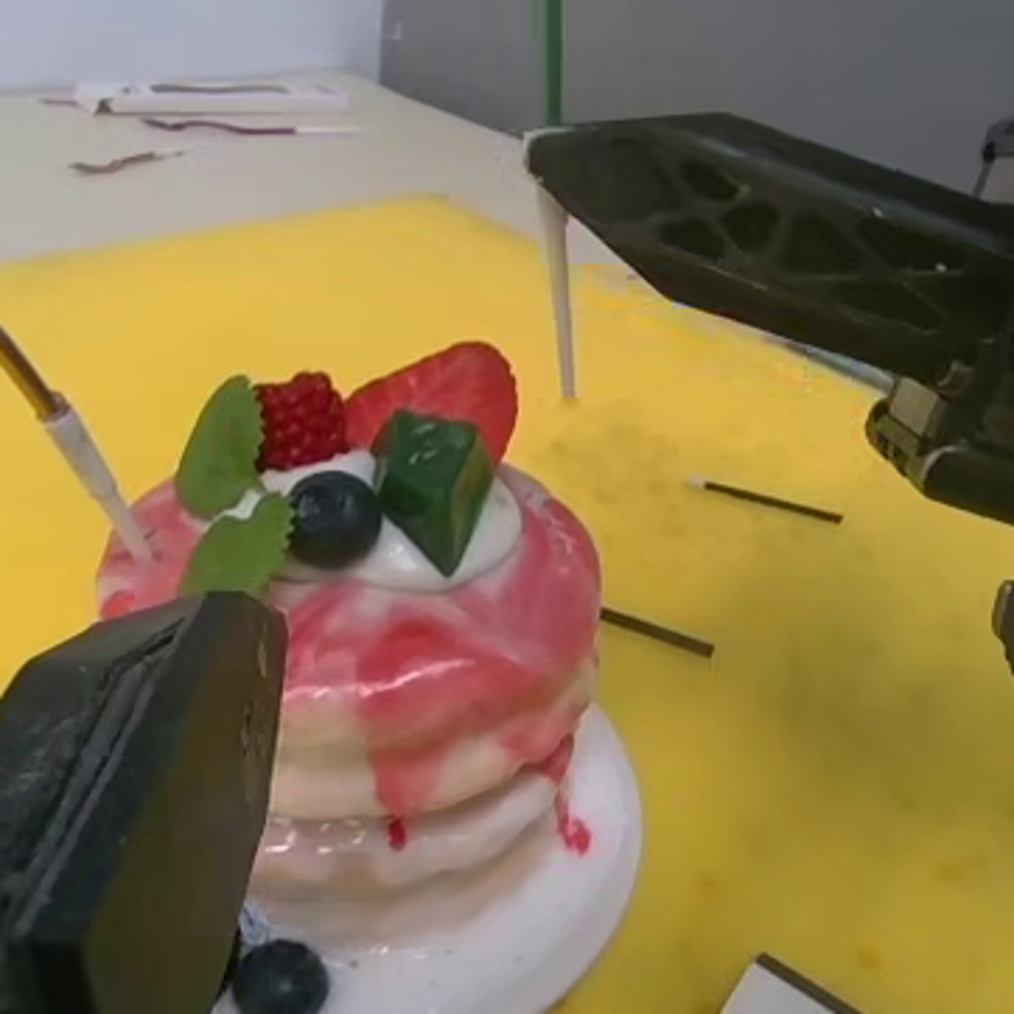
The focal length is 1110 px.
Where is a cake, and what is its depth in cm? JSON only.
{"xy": [435, 581], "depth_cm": 16.3}
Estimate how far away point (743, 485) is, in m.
0.35
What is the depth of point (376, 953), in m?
0.18
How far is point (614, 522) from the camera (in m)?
0.32
